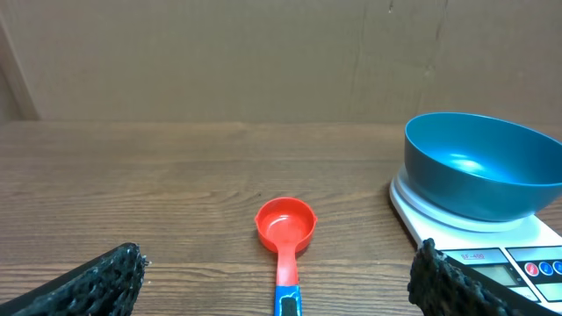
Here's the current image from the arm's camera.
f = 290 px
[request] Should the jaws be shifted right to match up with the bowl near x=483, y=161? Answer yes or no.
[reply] Yes
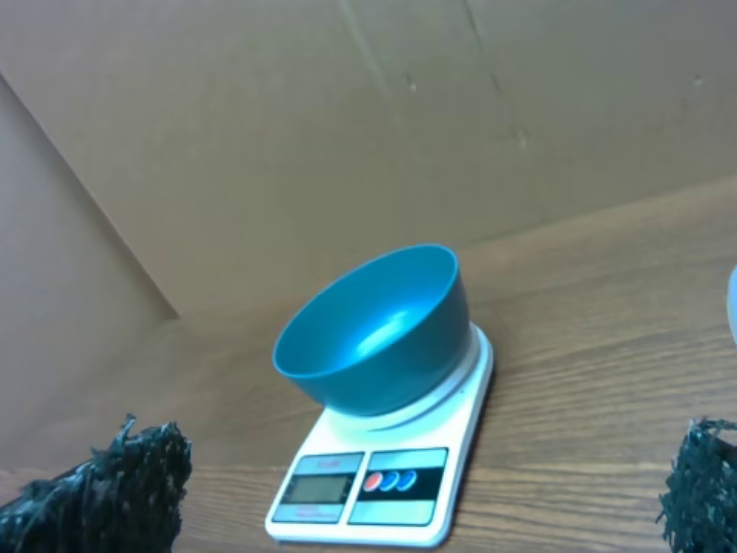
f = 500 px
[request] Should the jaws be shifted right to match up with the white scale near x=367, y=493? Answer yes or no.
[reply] No
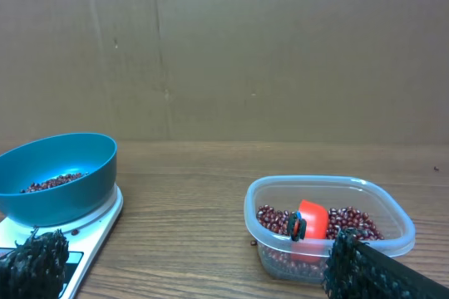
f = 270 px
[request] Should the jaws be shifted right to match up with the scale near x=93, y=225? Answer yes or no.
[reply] No
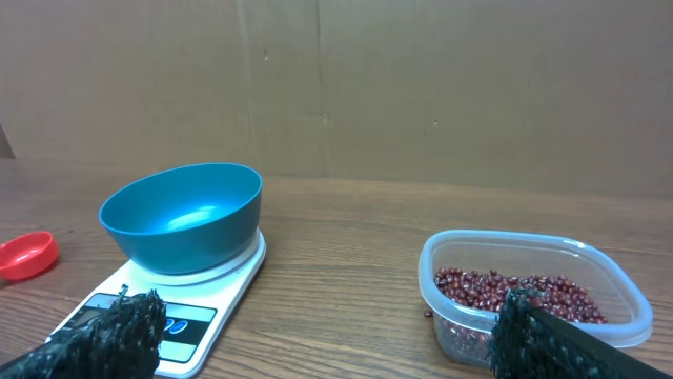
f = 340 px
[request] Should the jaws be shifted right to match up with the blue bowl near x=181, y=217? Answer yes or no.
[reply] No
